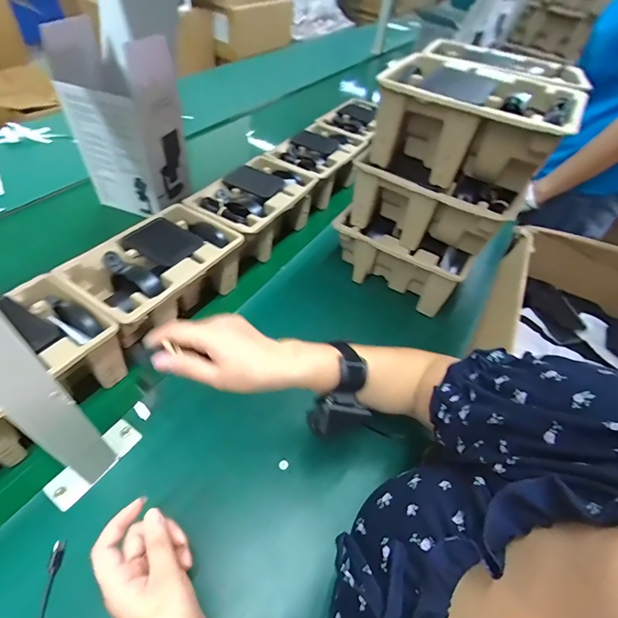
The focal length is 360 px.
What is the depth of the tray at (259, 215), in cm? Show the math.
Edges: (314, 173), (243, 255)
Actual span ≈ 20.9 cm
Span in pixels = √((314 − 243)² + (255 − 173)²) = 108 px
Depth = focal length × actual span ÷ span in pixels = 360 × 20.9 ÷ 108 = 69.7 cm
